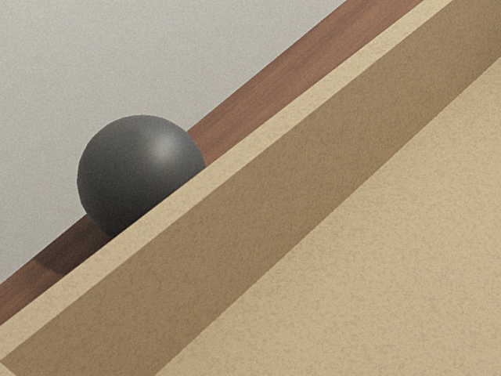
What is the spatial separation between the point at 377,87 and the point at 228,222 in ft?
0.329

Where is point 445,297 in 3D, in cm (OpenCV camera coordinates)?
(8.2, 4.6, 37.2)

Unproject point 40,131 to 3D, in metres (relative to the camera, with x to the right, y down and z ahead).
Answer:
(-0.196, -0.053, 0.821)

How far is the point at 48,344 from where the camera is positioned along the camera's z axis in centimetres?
27.7

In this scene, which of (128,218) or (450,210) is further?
(450,210)

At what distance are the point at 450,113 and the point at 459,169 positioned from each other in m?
0.043

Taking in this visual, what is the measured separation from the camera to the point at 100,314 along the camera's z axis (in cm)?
29.3

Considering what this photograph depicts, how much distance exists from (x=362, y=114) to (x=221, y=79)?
680mm

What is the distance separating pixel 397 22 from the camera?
0.394 metres

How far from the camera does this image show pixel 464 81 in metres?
0.471

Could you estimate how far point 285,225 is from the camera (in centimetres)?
37.5

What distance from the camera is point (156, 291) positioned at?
0.315 m

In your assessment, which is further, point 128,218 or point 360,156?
point 360,156

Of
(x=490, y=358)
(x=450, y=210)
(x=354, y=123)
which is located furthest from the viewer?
(x=450, y=210)

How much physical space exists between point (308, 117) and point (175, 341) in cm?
10.2

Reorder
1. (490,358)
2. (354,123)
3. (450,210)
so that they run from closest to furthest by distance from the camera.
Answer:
1. (490,358)
2. (354,123)
3. (450,210)

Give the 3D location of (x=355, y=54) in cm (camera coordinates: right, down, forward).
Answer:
(4.5, -5.7, 37.6)

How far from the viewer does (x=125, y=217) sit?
364 mm

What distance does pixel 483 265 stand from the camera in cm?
38.5

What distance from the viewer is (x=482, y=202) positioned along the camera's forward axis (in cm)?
41.4

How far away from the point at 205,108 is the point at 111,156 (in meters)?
0.694

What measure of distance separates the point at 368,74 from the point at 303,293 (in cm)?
9.6

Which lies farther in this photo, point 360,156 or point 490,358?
point 360,156
